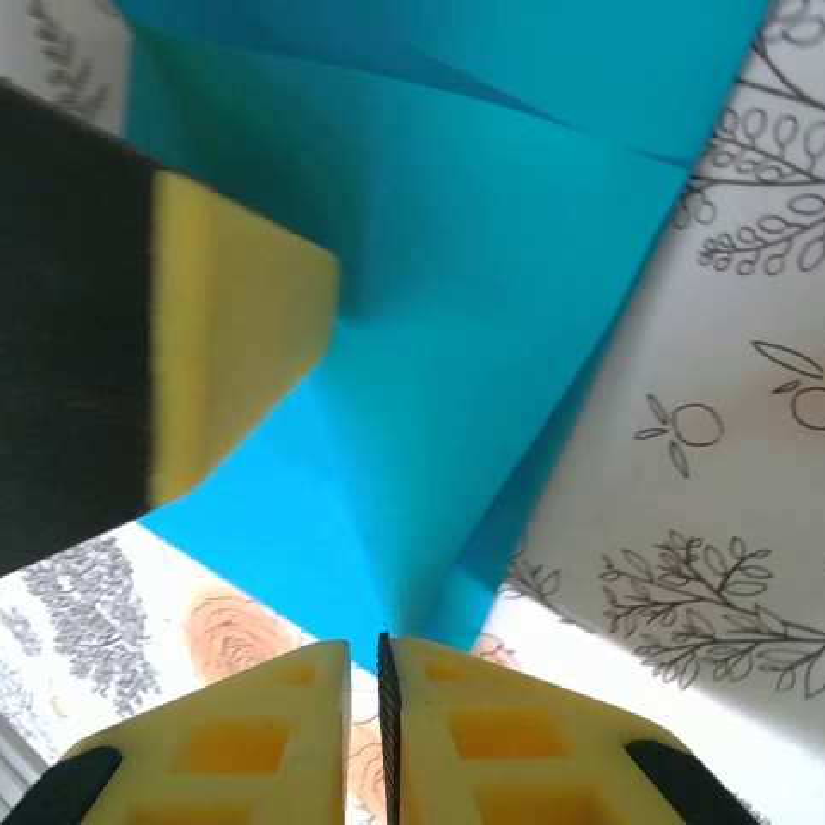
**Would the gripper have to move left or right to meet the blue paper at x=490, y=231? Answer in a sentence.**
In this image, the blue paper at x=490, y=231 sits on the gripper's right.

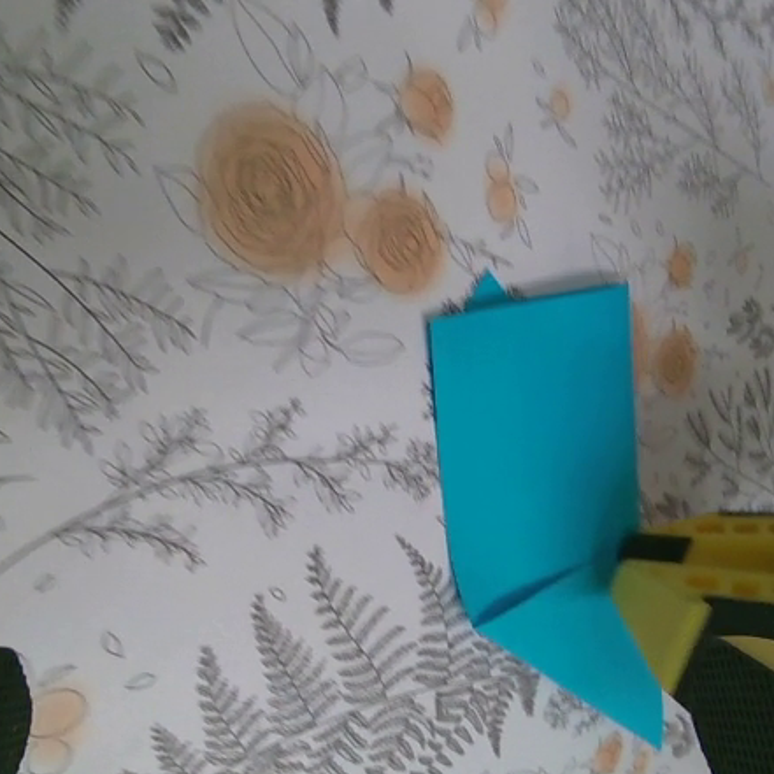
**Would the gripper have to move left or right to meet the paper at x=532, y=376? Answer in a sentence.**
In this image, the paper sits on the gripper's right.

